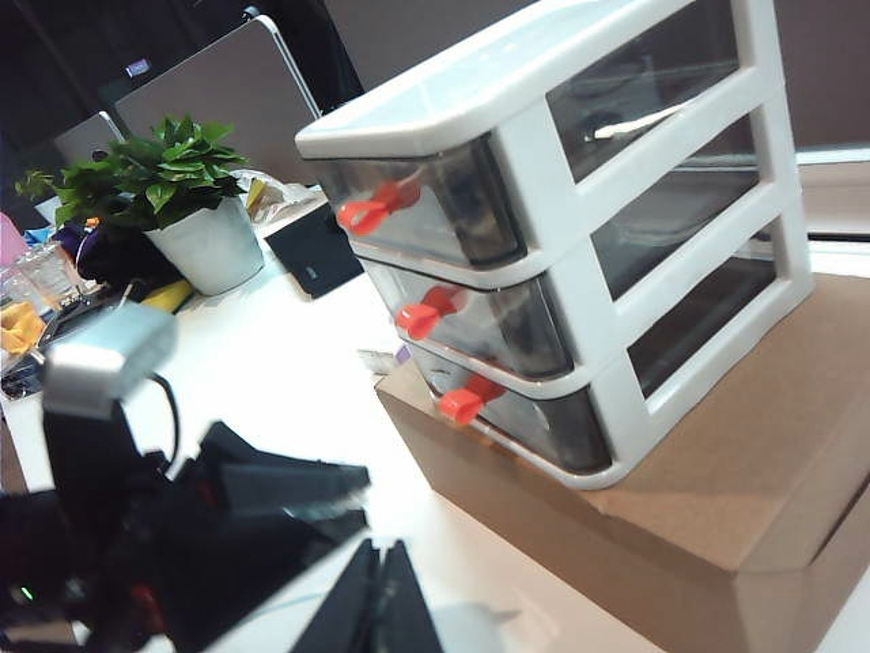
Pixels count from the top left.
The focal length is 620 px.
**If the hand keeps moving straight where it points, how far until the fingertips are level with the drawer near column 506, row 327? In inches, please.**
about 5.1 inches

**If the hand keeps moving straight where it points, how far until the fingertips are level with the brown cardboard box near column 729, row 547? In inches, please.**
about 3.0 inches

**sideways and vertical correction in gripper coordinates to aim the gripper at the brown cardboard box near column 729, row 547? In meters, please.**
0.102 meters to the right, 0.088 meters down

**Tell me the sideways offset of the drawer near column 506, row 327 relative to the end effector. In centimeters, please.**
2.9 centimeters to the right

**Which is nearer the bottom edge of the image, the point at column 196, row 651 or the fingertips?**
the point at column 196, row 651

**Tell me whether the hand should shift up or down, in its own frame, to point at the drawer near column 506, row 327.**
down

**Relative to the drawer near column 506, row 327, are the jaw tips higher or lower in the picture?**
lower

